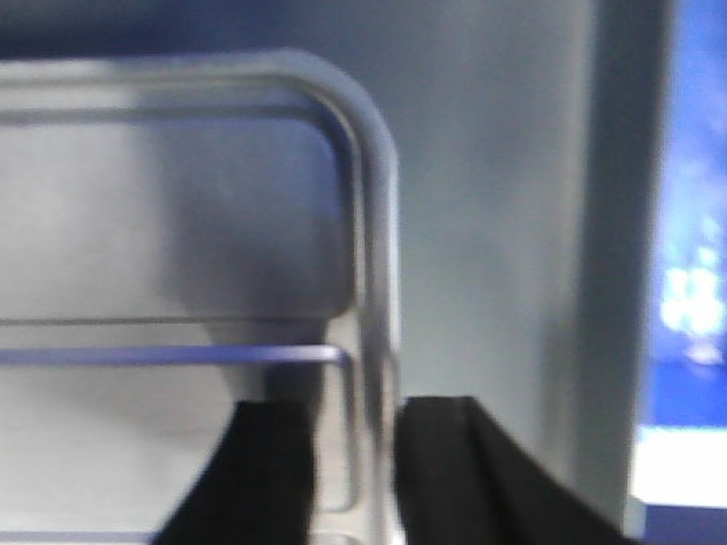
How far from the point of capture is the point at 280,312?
0.114m

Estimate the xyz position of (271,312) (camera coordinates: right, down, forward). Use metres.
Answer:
(-0.016, 0.007, 0.114)

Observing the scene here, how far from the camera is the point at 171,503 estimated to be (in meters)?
0.128

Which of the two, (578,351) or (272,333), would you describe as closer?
(272,333)

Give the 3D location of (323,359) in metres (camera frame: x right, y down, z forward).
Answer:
(-0.007, 0.015, 0.115)

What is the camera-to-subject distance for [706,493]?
0.538 feet

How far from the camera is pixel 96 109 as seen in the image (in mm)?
104

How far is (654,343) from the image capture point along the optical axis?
15.6 centimetres

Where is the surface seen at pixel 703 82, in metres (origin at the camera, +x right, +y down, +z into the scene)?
(0.071, -0.040, 0.141)

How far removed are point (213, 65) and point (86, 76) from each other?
0.77 inches

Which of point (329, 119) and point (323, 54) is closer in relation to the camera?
point (329, 119)

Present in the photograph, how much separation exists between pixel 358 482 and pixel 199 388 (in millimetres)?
34

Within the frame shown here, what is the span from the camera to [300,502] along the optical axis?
0.279 ft

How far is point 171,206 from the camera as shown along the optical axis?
0.357 feet

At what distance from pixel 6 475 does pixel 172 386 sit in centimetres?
3.9

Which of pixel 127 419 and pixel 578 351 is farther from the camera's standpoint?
pixel 578 351

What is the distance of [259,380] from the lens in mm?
117

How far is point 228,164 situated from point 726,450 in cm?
13.3

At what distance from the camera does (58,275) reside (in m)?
0.113

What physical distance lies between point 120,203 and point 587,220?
97 millimetres

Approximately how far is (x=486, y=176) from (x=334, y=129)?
51 millimetres
